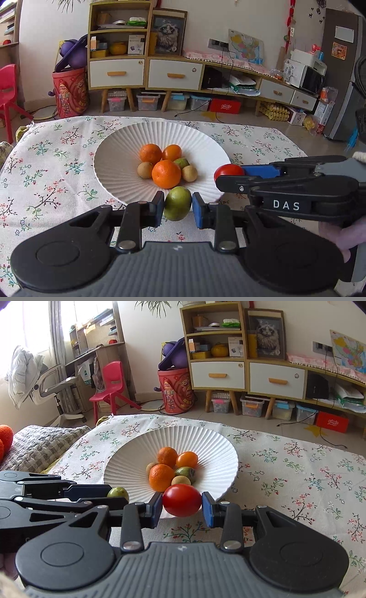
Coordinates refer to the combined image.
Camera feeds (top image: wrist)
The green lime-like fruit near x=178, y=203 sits 0.14 meters from the camera.
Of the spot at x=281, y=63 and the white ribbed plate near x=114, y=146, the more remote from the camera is the spot at x=281, y=63.
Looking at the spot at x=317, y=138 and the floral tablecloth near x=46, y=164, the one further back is the spot at x=317, y=138.
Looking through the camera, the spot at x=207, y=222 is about 0.10 meters away.
